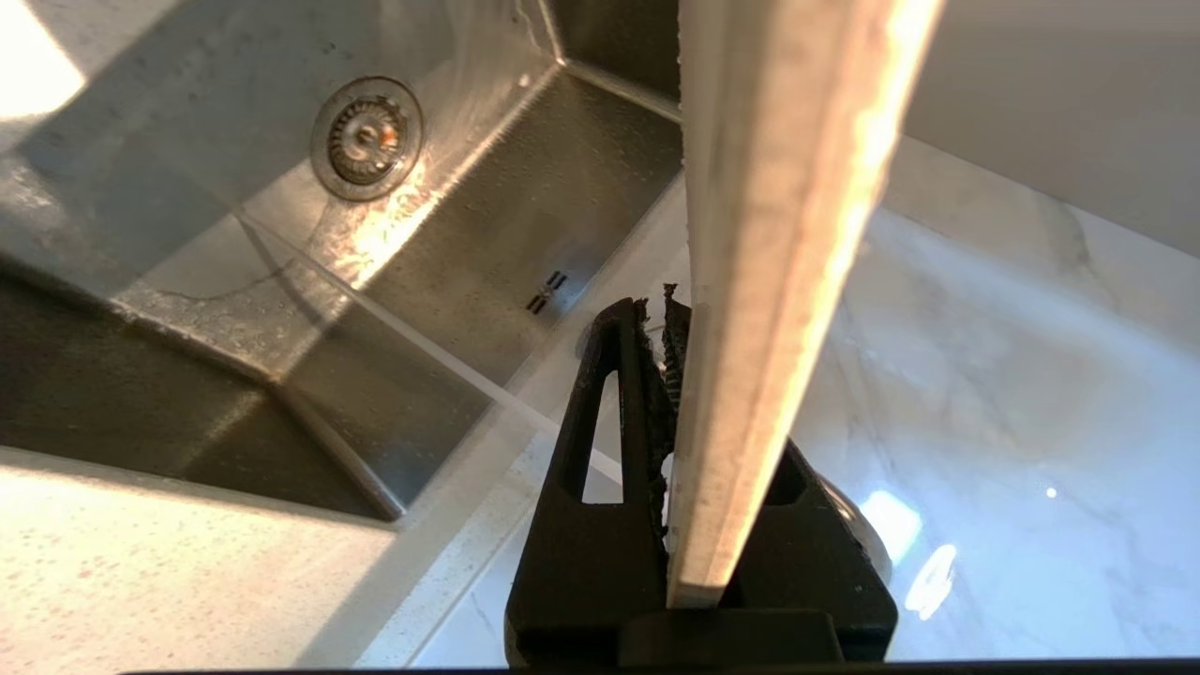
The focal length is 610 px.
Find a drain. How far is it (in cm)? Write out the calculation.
Position in the image: (368, 127)
Edges: (367, 78), (367, 200)
Apparent span = 200 - 78 = 122 px
Physical span: about 11.1 cm
Distance from the camera = focal length * physical span / apparent span = 610 * 11.1 / 122 = 55.5 cm
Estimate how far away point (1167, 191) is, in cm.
55.7
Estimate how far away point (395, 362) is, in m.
0.590
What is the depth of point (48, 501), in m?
0.255
